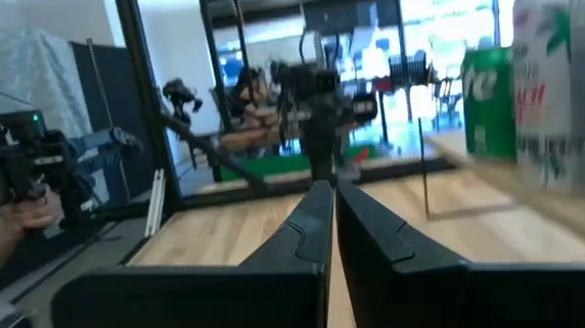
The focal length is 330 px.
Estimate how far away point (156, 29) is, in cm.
371.3
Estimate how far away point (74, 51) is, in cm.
321.4
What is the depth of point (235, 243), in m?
0.580
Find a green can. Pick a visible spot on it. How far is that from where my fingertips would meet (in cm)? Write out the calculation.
Where the fingertips would meet: at (341, 199), depth: about 10.9 cm
Green can: at (488, 62), depth: about 32.0 cm
Ahead = object depth - fingertip depth = 32.0 - 10.9 = 21.1 cm
Right of the fingertips: about 16.4 cm
Down from the fingertips: about -9.6 cm
Distance = sqrt(ahead^2 + right^2 + down^2) = sqrt(21.1^2 + 16.4^2 + (-9.6)^2) = 28.4 cm
